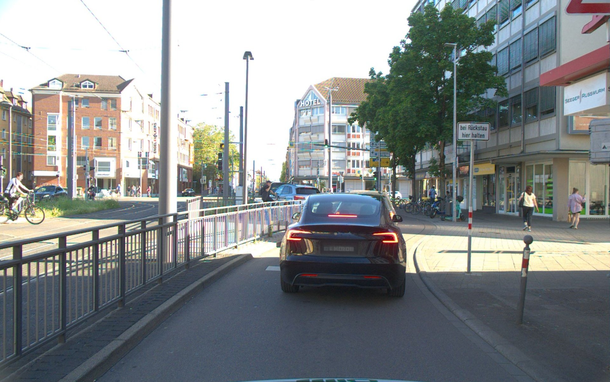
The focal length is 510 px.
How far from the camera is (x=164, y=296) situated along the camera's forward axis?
6.62 meters

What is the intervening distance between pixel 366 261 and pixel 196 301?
2362mm

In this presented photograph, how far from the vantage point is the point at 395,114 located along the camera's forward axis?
2834 centimetres

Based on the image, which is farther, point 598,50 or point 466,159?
point 466,159

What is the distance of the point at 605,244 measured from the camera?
50.5ft

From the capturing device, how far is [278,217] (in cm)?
1509

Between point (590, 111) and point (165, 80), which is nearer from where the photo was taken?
point (590, 111)

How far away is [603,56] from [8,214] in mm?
18833

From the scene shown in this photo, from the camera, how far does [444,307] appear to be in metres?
6.84

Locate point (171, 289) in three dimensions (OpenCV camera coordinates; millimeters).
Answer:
(-1893, 1320, 7005)

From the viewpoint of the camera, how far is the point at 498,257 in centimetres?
1166

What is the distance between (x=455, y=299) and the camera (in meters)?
7.29

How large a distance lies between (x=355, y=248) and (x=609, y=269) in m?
5.93

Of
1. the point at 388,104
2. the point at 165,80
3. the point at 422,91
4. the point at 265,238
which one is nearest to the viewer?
the point at 165,80

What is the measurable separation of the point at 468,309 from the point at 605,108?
4.53 meters

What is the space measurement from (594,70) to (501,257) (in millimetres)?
4660

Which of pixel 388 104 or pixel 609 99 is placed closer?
pixel 609 99

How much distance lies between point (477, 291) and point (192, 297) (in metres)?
4.18

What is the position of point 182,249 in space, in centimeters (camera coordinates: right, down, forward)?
(-209, 96, 845)

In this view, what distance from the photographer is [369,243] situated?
696 centimetres

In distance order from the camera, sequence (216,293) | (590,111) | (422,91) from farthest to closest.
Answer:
1. (422,91)
2. (590,111)
3. (216,293)

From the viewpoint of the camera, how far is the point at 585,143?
25602 mm

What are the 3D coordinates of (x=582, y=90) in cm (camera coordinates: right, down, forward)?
(470, -160, 885)
